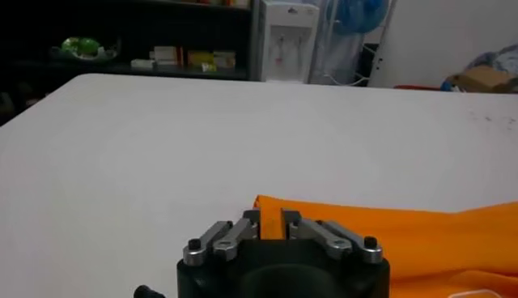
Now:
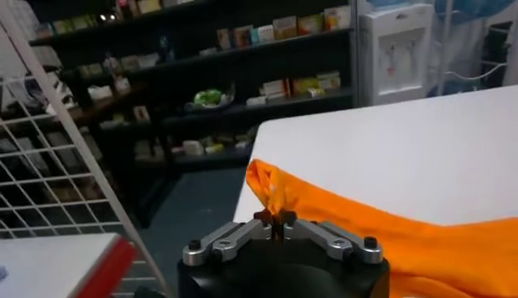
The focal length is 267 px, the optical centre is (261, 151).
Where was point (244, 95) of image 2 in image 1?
[131, 54]
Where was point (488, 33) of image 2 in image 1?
[362, 50]
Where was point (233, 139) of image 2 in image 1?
hidden
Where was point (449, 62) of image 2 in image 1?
[331, 68]
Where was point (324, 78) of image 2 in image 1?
[219, 56]
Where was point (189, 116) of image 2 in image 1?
[56, 64]
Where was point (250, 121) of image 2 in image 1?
hidden
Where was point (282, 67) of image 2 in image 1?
[178, 34]
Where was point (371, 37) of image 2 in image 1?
[264, 24]
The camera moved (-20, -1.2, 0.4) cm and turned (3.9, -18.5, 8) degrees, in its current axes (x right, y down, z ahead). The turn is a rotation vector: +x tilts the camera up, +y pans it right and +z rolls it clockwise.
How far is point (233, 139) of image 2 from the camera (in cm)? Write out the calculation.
Same point in image 1: hidden, so can't triangulate
Depth by eye ~ 201.5 cm
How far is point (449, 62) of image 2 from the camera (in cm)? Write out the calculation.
Same point in image 1: (331, 68)
Lens distortion: small
Without the rotation = (331, 68) rotated by (-3.9, 18.5, -8) degrees = (419, 61)
Shift in x = 419 - 449 = -30 px
Pixels from centre = 419 - 261 = 158 px
Depth = (focal length * move right - pixels from centre * move ahead) / shift = (267 * (-20) - 158 * 0.4) / (-30) = (-5340 - 63.2) / (-30) = -5403.2 / (-30) = 180.1 cm
